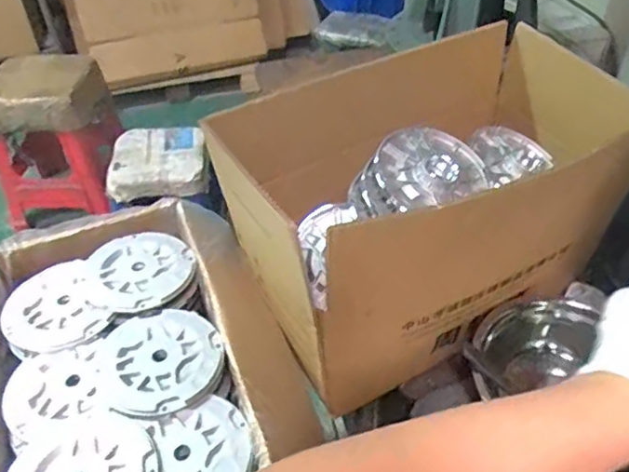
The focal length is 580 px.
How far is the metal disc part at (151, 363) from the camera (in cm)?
66.6
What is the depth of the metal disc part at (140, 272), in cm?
76.0
